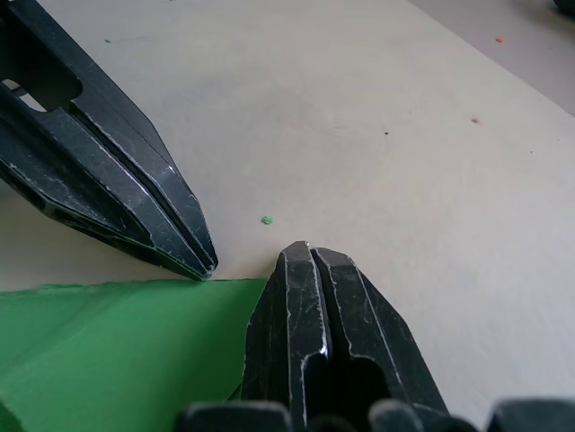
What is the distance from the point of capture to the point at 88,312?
88mm

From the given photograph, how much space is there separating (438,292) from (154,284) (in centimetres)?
8.6

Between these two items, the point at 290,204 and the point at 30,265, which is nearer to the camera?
the point at 30,265

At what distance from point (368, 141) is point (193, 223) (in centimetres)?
8.4

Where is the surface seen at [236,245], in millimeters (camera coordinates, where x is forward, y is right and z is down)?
(110, -16, 10)

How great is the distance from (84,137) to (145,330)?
1.93 inches

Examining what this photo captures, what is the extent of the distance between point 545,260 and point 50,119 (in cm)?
15.7

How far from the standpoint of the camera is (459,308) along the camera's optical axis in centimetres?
10.9

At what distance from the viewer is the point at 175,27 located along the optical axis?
6.53 inches

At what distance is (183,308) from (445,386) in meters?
0.073

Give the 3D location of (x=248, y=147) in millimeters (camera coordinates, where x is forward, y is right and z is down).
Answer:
(134, -15, -25)

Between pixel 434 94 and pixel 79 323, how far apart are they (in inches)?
6.84

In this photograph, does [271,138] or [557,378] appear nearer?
[557,378]

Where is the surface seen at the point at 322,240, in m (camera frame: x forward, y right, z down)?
(0.116, 0.011, 0.009)

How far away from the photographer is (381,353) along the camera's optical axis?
0.195ft

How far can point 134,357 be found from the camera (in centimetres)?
8.4

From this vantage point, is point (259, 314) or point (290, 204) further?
point (290, 204)

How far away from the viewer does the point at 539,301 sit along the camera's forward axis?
0.115m

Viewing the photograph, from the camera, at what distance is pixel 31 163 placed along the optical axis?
0.249 ft

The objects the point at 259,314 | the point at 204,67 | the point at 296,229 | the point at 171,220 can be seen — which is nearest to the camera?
the point at 259,314

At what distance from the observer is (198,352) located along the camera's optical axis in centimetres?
8.7

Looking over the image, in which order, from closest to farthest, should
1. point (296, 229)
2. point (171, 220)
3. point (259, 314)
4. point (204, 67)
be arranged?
1. point (259, 314)
2. point (171, 220)
3. point (296, 229)
4. point (204, 67)

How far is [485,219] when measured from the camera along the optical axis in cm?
13.2
